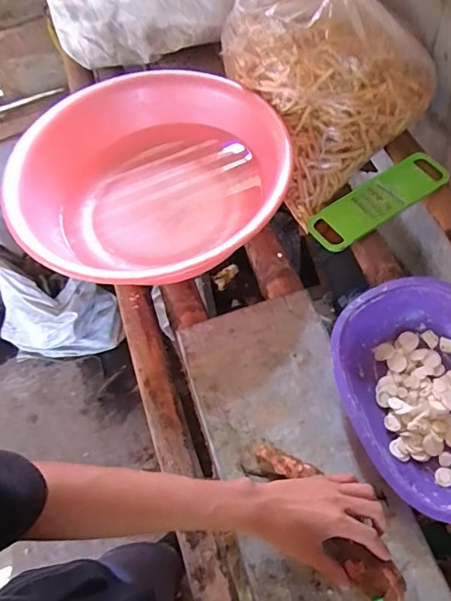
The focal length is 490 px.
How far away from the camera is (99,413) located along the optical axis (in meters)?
1.605

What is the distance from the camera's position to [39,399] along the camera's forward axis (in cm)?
169.5

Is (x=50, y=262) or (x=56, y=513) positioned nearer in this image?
(x=56, y=513)

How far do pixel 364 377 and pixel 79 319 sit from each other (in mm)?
1175

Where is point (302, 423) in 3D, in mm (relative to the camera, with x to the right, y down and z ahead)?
(100, 159, 614)

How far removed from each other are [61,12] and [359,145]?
25.29 inches

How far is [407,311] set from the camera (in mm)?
655

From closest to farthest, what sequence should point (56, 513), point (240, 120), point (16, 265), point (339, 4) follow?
1. point (56, 513)
2. point (339, 4)
3. point (240, 120)
4. point (16, 265)

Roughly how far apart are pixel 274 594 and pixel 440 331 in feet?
1.290

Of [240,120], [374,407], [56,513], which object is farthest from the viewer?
[240,120]

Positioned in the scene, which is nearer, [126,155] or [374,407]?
[374,407]

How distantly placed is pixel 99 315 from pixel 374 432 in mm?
1300

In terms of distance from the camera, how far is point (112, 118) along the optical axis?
0.860 m

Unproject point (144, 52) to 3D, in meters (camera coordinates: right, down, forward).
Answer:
(-0.155, -0.486, 1.013)

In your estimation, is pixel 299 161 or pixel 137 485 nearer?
pixel 137 485

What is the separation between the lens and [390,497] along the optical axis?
1.810 feet

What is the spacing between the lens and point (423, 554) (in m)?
0.515

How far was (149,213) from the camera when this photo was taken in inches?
32.52

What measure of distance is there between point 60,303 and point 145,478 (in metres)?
1.254

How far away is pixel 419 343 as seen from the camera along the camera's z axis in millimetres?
647

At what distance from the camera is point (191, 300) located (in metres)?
0.744

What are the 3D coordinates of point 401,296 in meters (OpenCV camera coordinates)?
(0.240, -0.005, 0.644)

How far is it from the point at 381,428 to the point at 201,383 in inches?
9.66
